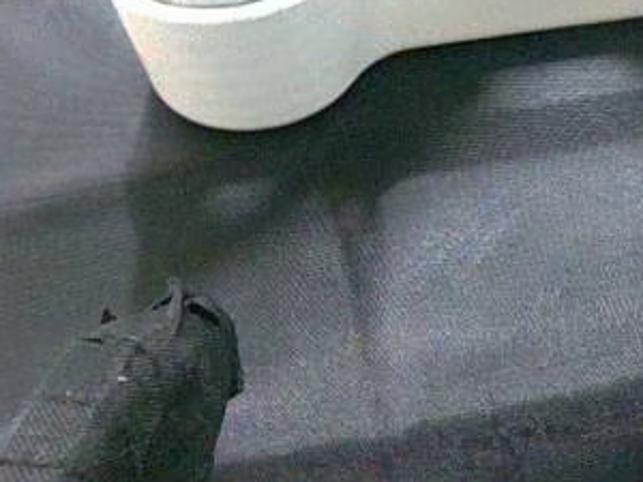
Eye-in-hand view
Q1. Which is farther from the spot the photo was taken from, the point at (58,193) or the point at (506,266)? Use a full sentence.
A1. Between the point at (58,193) and the point at (506,266), the greater distance from the camera belongs to the point at (58,193).

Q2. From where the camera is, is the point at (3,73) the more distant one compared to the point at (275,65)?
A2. yes

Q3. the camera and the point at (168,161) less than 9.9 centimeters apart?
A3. no

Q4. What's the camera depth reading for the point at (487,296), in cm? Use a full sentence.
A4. The point at (487,296) has a depth from the camera of 18.3 centimeters.

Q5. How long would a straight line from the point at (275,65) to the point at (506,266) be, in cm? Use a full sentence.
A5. As the crow flies, the point at (275,65) to the point at (506,266) is 6.9 centimeters.

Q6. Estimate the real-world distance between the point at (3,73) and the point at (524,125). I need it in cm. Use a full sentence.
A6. The point at (3,73) and the point at (524,125) sit about 13.6 centimeters from each other.

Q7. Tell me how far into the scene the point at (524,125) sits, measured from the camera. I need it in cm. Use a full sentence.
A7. Along the camera's viewing axis, the point at (524,125) is 20.7 centimeters out.

